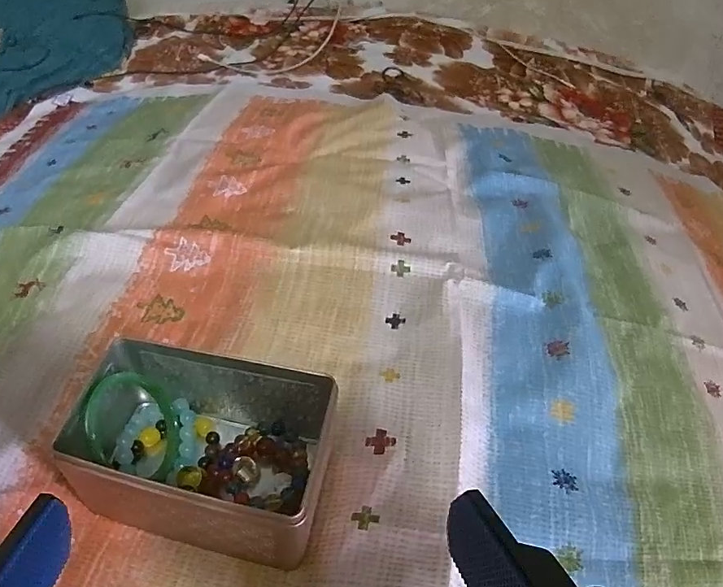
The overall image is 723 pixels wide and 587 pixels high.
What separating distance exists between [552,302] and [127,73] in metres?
0.852

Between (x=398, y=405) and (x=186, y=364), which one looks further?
(x=398, y=405)

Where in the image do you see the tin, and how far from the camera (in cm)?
(237,528), 22.0 cm

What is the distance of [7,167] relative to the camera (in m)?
0.569

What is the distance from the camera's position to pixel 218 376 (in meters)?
0.287

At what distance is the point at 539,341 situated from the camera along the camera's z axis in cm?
39.9

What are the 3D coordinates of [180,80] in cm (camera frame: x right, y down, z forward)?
(-29.7, -38.6, 78.8)

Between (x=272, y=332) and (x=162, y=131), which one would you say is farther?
(x=162, y=131)

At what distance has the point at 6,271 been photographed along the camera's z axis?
399 mm

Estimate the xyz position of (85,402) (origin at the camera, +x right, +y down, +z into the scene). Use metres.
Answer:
(-0.156, 0.059, 0.249)

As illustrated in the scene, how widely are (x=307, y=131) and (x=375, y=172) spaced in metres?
0.134

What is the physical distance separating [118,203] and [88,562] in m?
0.386

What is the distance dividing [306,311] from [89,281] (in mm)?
197

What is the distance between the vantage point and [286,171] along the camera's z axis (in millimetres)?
563

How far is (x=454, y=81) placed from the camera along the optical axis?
83.1cm

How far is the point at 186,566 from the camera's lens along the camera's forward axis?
0.772ft

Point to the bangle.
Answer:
(116, 398)

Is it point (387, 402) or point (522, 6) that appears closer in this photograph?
point (387, 402)

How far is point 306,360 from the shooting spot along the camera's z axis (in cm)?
36.5
